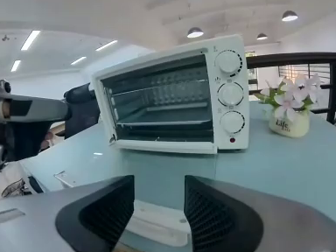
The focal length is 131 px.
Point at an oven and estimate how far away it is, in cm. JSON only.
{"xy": [173, 96], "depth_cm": 57.0}
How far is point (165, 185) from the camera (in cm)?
24.9
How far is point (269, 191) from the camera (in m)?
0.169
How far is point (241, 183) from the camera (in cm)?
20.9
